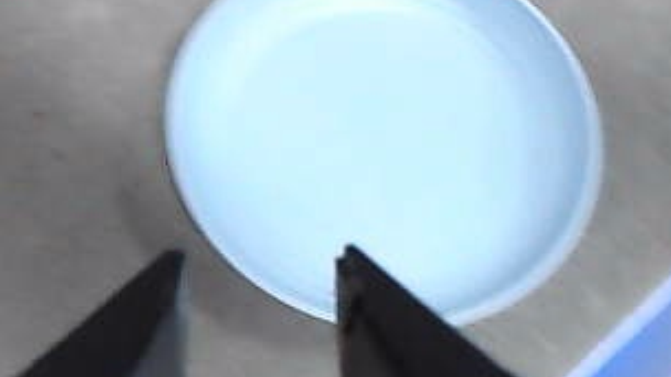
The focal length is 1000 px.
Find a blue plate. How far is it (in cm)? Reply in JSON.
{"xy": [369, 98], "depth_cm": 49.0}
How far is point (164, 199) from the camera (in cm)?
47.4
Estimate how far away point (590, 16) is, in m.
0.516
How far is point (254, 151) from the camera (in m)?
0.477
